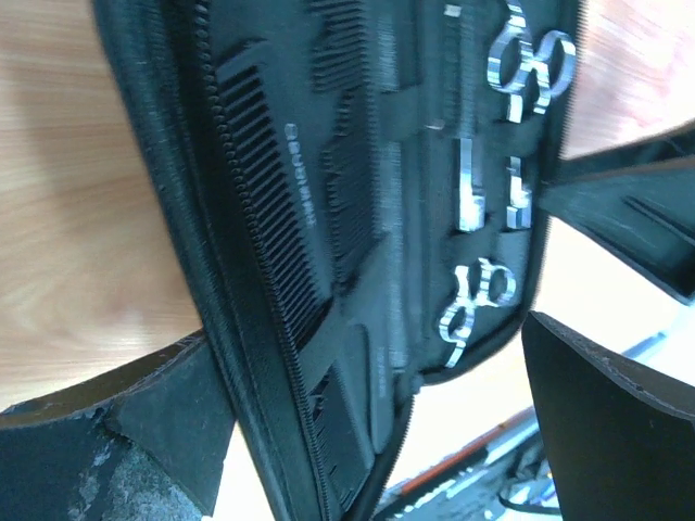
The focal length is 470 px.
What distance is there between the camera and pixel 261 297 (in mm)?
113

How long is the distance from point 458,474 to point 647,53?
1.105 feet

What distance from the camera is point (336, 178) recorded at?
145 millimetres

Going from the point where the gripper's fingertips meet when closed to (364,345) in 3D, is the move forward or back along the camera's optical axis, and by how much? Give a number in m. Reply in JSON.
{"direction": "forward", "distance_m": 0.035}

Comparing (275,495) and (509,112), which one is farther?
(509,112)

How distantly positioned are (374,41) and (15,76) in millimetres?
96

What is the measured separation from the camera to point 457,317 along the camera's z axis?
249 mm

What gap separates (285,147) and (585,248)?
0.302 m

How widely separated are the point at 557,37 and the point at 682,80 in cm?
20.9

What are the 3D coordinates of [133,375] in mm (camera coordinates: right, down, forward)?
(-41, 22, 94)

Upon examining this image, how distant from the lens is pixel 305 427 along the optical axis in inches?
5.40

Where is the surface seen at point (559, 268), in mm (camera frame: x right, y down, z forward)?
(156, 6, 331)

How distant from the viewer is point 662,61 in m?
0.304

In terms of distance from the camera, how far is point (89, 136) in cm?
12.8

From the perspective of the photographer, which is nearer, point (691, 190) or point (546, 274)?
point (691, 190)

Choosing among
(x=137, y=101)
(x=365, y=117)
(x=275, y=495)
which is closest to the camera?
(x=137, y=101)

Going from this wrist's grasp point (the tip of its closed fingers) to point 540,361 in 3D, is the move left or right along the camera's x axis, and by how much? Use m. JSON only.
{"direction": "right", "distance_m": 0.041}

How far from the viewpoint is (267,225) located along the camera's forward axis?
4.45 inches

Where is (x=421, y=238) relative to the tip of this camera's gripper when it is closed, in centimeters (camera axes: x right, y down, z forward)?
(2.0, -2.9, 5.8)

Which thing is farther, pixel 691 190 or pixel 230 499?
pixel 230 499

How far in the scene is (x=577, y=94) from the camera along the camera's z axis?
0.256 meters

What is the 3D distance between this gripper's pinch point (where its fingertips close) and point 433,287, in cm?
8.4

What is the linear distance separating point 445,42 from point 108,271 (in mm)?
139

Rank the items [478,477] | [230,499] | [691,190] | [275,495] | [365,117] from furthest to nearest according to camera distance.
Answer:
[478,477], [230,499], [691,190], [365,117], [275,495]

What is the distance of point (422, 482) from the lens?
0.337 metres

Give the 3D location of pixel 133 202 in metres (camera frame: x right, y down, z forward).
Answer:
(-0.061, -0.017, 0.141)
